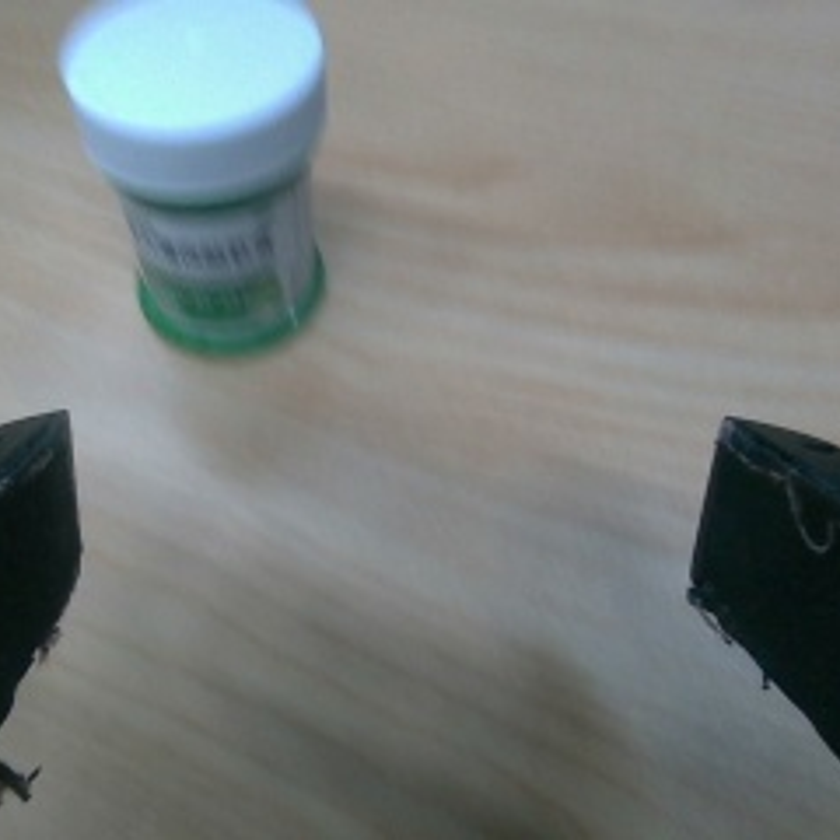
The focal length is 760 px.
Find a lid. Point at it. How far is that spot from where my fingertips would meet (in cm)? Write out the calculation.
Where the fingertips would meet: pixel (370, 463), depth ≈ 11.2 cm
Lid: pixel (194, 85), depth ≈ 11.3 cm
Ahead = object depth - fingertip depth = 11.3 - 11.2 = 0.1 cm
Right of the fingertips ≈ -2.6 cm
Down from the fingertips ≈ -5.6 cm
Straight-line distance = sqrt(ahead^2 + right^2 + down^2) = sqrt(0.1^2 + (-2.6)^2 + (-5.6)^2) = 6.2 cm
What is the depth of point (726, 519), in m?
0.09
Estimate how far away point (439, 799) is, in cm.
10.9
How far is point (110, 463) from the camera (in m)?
0.14
